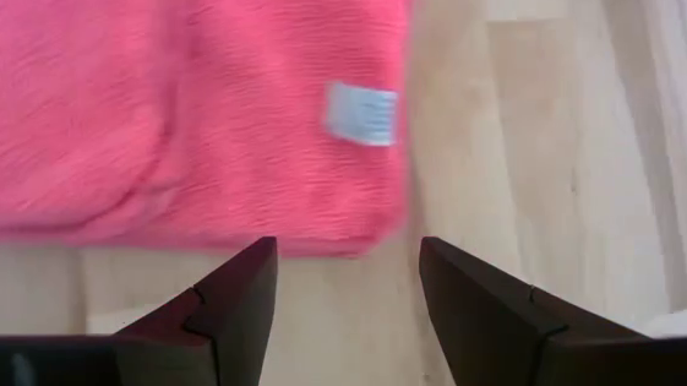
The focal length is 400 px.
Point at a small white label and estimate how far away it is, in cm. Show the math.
Pixel: (360, 115)
Edge pixels: (328, 111), (394, 117)
Apparent span = sqrt((394 - 328)^2 + (117 - 111)^2) = 66 px
True span ≈ 2.5 cm
Distance from the camera = focal length * true span / apparent span = 400 * 2.5 / 66 = 15.2 cm
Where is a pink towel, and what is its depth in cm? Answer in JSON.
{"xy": [134, 76], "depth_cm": 14.0}
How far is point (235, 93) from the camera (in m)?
0.149
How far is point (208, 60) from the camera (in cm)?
14.9
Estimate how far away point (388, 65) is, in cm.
15.4
